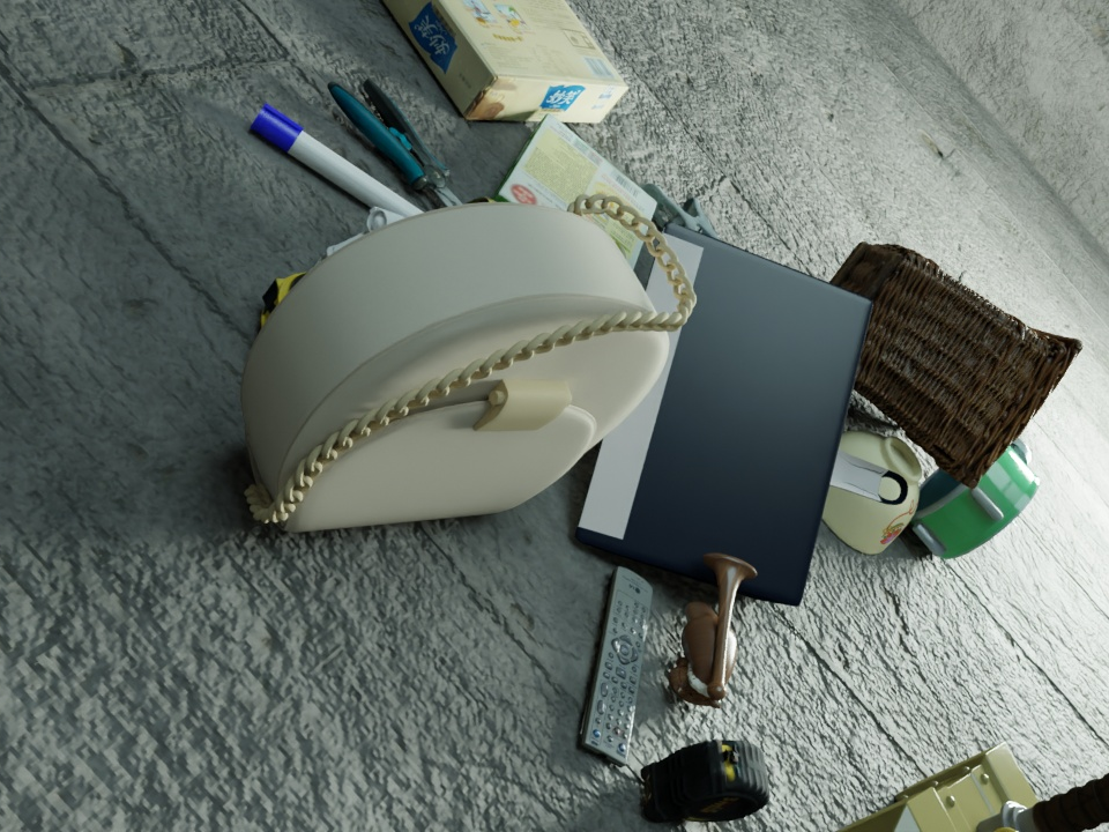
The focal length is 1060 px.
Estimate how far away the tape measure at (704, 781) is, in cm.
62.6
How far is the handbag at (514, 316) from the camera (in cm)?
56.7
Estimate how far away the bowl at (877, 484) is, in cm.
97.2
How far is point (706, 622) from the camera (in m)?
0.681
